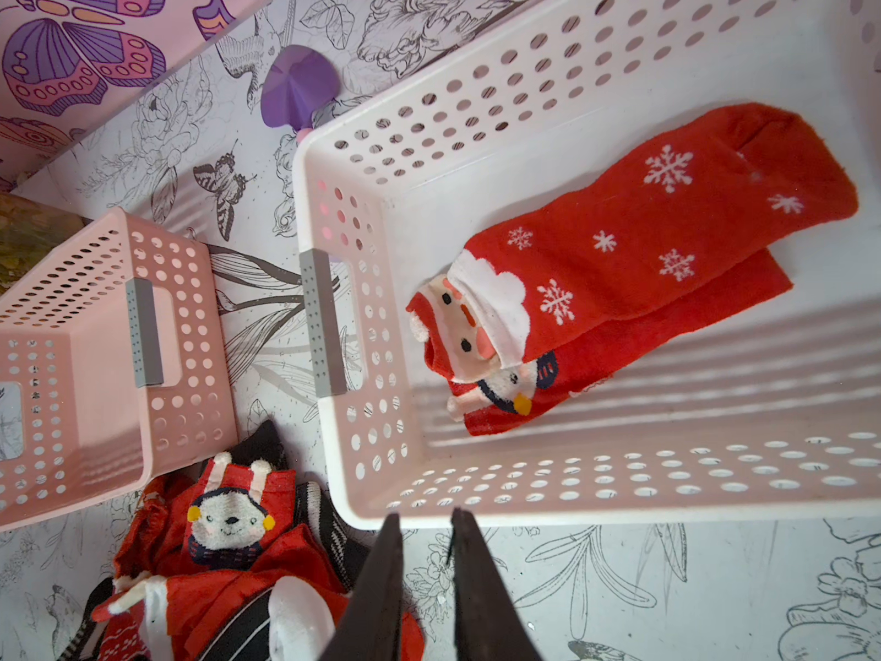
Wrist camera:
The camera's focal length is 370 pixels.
1. What gripper opening do I need for the Santa sock at 739,177 (metres)?
0.073 m
2. How far apart, point to point, are the Santa sock at 739,177 and the white basket at 797,411 (metres)?
0.111 m
3. depth from camera for the Santa sock at 739,177
In metres, please.
0.173 m
